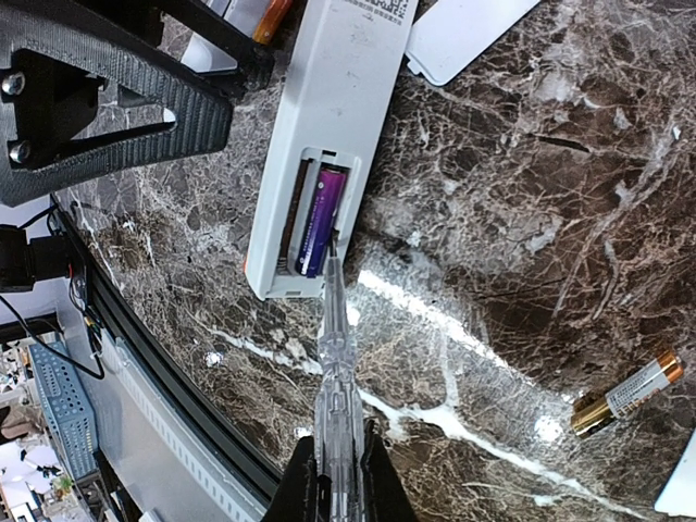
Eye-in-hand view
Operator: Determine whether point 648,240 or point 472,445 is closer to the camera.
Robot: Point 648,240.
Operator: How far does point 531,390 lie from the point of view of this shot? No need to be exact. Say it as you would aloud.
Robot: One hundred eighteen millimetres.
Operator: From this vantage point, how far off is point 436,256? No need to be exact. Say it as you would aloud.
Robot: One hundred thirty-five millimetres.
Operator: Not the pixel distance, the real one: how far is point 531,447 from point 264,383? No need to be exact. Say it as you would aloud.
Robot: One hundred forty-nine millimetres.
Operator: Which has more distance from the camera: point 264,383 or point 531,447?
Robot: Point 264,383.
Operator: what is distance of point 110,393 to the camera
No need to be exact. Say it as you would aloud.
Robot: Four hundred thirty-six millimetres.
